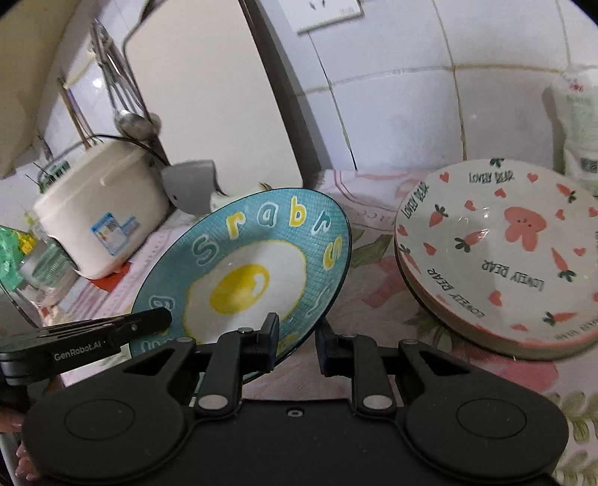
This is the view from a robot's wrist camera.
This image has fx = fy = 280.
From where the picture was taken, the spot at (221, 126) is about 35 cm away.
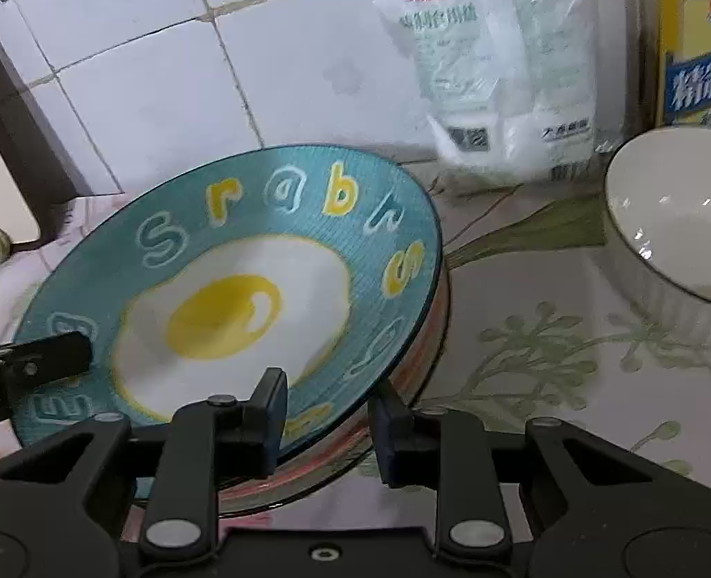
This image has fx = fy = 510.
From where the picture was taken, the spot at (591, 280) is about 24 cm away.
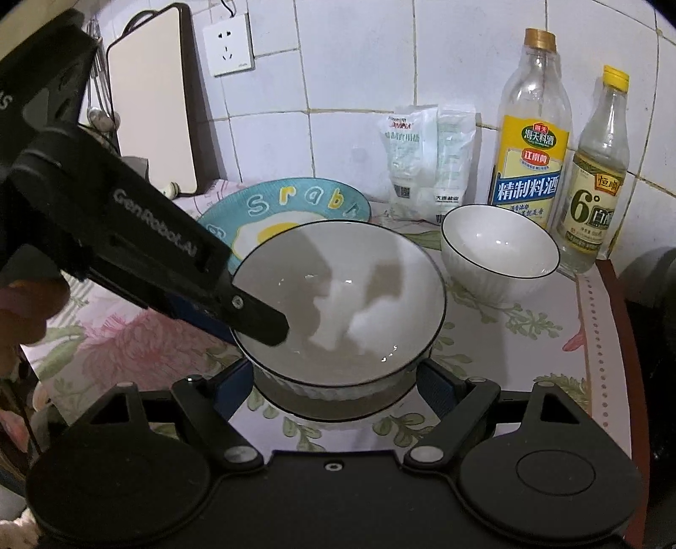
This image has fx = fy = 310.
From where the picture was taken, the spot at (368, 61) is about 31 cm away.
